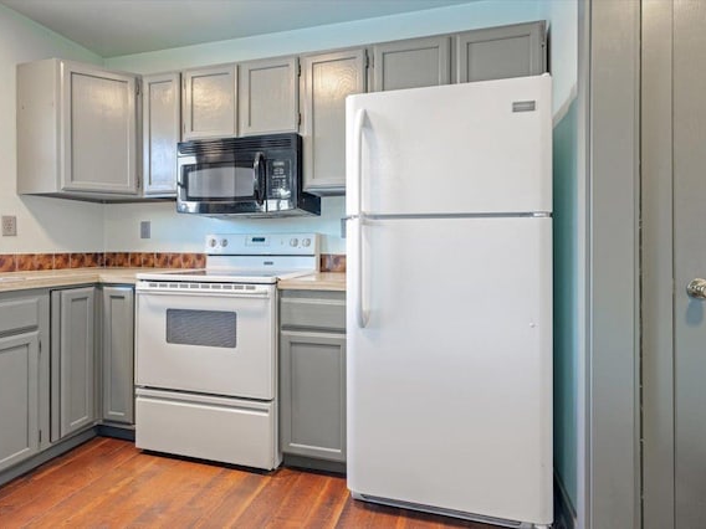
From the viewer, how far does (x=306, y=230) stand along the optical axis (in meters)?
2.46

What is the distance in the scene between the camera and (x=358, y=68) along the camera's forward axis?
2061mm

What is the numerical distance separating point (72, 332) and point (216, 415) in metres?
0.82

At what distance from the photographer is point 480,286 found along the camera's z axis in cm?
144

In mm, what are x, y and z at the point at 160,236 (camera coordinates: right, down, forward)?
(-1262, -184, 2715)

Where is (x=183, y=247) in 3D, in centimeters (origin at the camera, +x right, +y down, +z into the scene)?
(-109, -11, 266)

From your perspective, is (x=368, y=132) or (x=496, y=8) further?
(x=496, y=8)

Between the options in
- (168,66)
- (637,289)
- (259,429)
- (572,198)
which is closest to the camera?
(637,289)

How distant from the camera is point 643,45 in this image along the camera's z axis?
1.19 m

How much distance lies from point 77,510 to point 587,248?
2.02 m

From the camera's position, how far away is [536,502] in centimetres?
140

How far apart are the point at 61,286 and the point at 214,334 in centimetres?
75

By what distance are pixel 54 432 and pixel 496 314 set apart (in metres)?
2.01

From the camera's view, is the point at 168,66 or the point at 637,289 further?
the point at 168,66

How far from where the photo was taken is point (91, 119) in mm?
2274

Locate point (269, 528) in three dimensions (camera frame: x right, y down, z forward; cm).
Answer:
(-30, 95, 149)

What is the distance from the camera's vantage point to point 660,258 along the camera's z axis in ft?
3.93

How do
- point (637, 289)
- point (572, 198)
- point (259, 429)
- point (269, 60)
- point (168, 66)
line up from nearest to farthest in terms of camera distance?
1. point (637, 289)
2. point (572, 198)
3. point (259, 429)
4. point (269, 60)
5. point (168, 66)

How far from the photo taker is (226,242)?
2513 millimetres

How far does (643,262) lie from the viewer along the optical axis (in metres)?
1.21

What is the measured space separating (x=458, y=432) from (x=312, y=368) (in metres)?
0.67

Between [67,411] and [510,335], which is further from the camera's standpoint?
[67,411]

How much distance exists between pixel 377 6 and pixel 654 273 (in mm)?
1917
